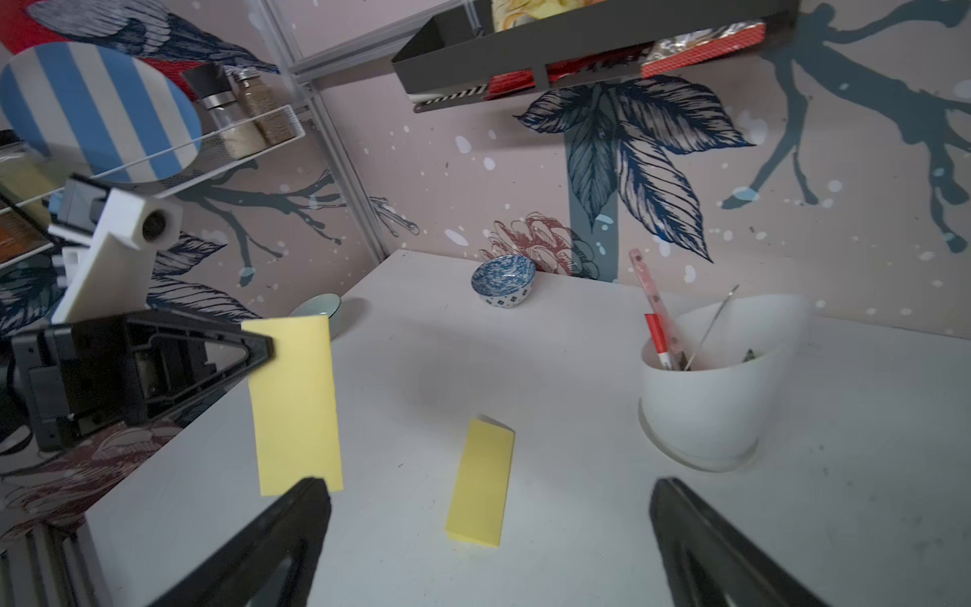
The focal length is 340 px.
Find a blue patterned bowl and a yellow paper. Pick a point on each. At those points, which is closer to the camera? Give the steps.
Blue patterned bowl: pixel (503, 276), depth ≈ 66.5 cm
Yellow paper: pixel (291, 386), depth ≈ 23.7 cm
Comparison: 23.7 < 66.5
Closer to the camera: yellow paper
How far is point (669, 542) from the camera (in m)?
0.085
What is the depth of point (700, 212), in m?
0.508
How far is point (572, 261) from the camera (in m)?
0.665
